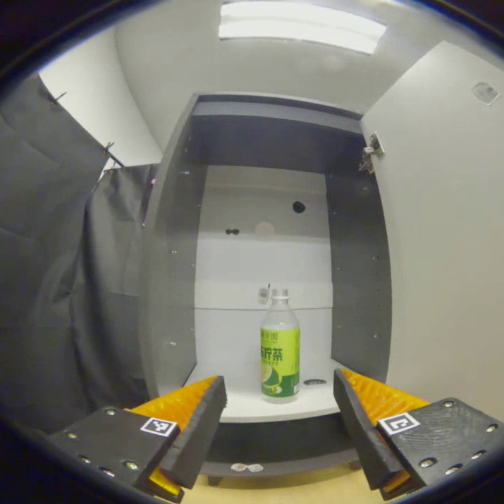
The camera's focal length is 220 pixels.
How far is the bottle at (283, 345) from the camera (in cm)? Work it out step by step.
Physical size: about 5.8 cm
Endpoints: (261, 345), (299, 345)
Size in the image = 299 - 261 = 38 px
Distance from the camera = focal length * physical size / size in the image = 220 * 5.8 / 38 = 33.6 cm
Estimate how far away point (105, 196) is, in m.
0.902
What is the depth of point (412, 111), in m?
0.233
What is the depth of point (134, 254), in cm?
85.1
